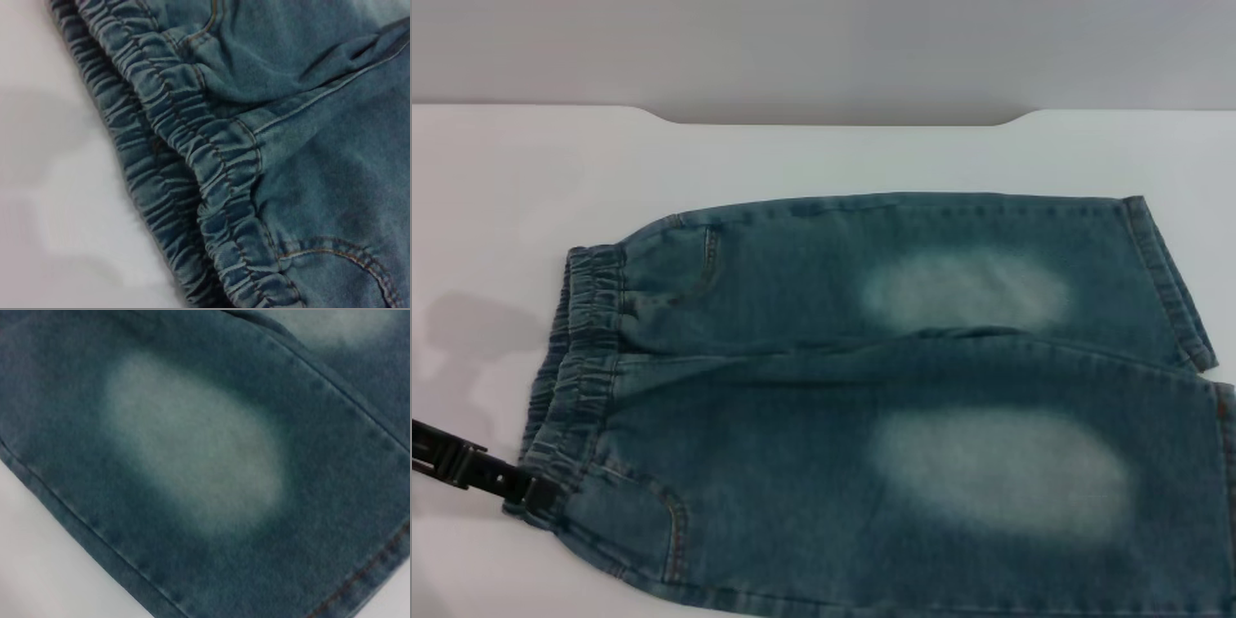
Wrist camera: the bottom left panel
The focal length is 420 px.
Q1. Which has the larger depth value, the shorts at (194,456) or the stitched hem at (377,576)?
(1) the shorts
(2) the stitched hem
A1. 1

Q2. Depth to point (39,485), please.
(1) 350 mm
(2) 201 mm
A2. 1

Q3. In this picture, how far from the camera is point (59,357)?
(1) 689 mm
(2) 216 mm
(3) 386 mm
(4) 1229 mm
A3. 3

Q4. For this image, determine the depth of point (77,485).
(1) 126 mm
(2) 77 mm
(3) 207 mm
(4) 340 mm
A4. 4

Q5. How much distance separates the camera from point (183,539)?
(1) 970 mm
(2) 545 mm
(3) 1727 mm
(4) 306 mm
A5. 4

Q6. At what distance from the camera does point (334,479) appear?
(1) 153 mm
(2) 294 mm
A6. 2

